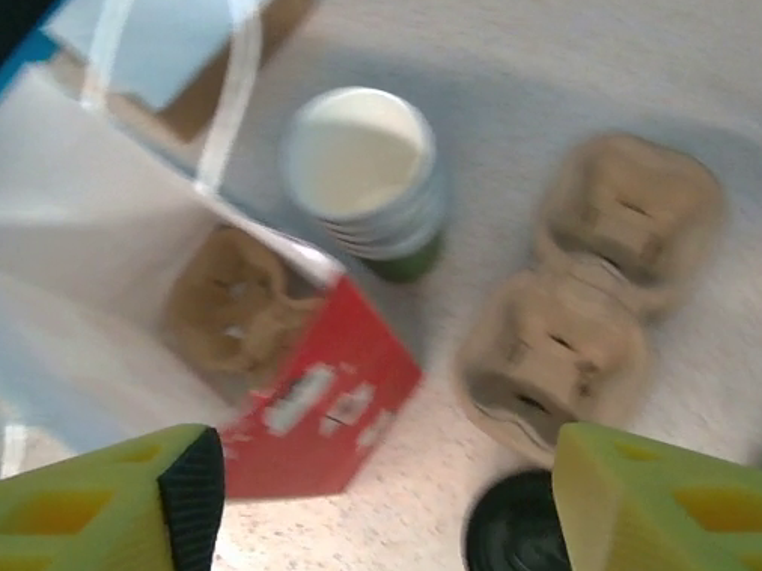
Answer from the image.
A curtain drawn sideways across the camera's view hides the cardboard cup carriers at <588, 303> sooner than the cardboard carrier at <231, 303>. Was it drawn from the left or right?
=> right
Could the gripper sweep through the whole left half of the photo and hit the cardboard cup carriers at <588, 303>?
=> no
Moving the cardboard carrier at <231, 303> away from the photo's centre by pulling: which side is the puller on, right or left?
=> left
